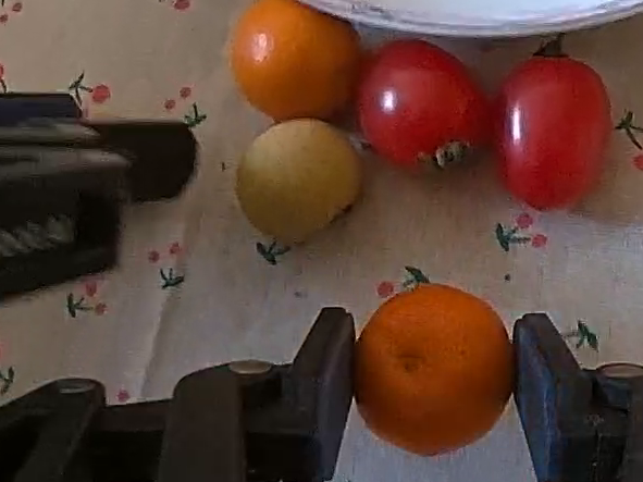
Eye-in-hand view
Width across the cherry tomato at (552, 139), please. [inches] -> 1.0 inches
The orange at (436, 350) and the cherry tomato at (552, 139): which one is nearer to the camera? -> the orange
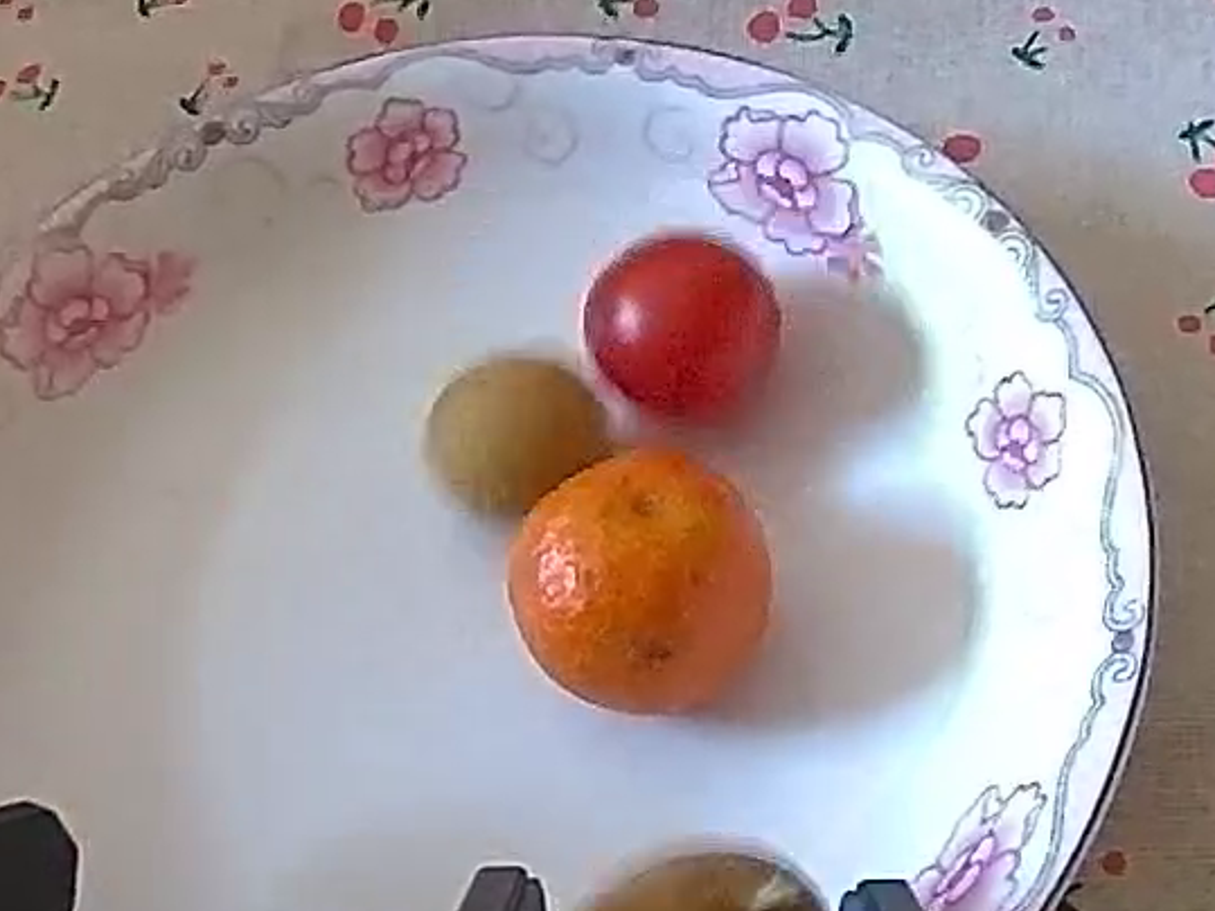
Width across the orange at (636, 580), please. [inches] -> 1.3 inches
